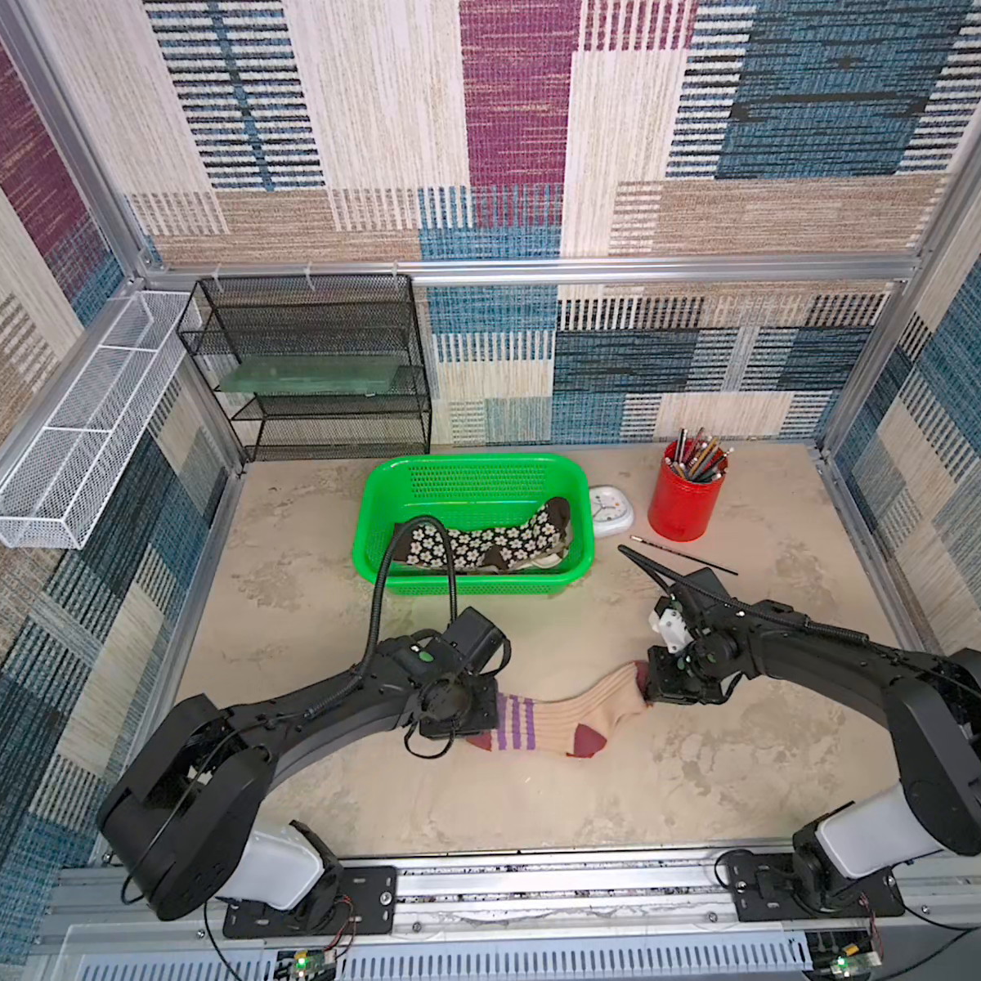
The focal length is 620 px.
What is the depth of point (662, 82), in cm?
77.2
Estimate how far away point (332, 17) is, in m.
0.710
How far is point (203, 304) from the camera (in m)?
0.942
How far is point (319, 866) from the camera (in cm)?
63.4
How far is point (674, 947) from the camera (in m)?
0.720
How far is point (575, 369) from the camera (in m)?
1.137
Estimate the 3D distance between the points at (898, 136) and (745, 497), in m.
0.576
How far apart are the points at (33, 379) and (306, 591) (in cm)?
47.2
